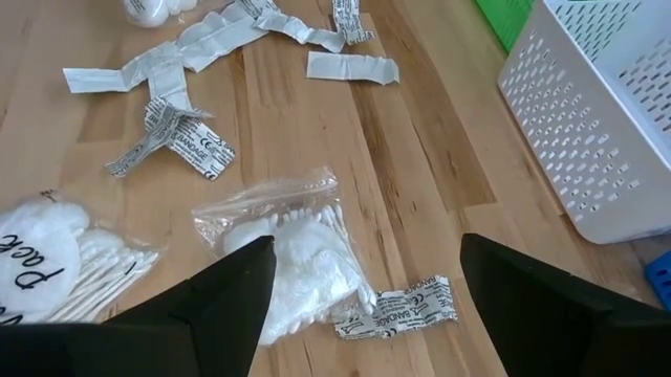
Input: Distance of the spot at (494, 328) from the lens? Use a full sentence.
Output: The depth of the spot at (494, 328) is 88 mm.
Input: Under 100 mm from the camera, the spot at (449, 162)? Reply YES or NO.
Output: NO.
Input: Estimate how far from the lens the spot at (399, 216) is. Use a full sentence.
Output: From where the picture was taken, the spot at (399, 216) is about 245 mm away.
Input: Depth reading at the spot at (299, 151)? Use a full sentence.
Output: The depth of the spot at (299, 151) is 263 mm.
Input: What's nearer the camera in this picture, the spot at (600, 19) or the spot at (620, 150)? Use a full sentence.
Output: Looking at the spot at (600, 19) and the spot at (620, 150), what sits nearer the lens is the spot at (620, 150).
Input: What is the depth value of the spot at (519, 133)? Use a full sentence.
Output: The distance between the lens and the spot at (519, 133) is 294 mm.
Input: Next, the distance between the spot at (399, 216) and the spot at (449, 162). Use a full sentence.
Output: The 3D distance between the spot at (399, 216) and the spot at (449, 162) comes to 66 mm.
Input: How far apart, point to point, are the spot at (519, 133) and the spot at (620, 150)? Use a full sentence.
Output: distance from the spot at (519, 133) to the spot at (620, 150) is roughly 96 mm
